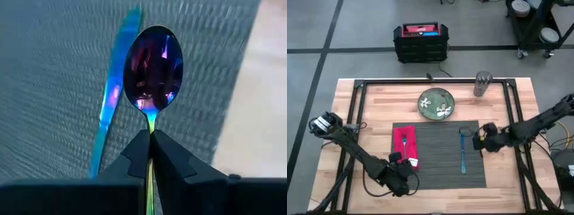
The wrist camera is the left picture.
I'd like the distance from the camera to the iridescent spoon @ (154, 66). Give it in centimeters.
10.2 cm
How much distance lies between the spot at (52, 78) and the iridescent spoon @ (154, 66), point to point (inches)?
6.9 in
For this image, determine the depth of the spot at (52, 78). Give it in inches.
9.2 in
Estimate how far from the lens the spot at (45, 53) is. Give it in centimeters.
23.6 cm
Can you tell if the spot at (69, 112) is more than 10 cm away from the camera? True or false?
true
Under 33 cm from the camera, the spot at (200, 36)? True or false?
true
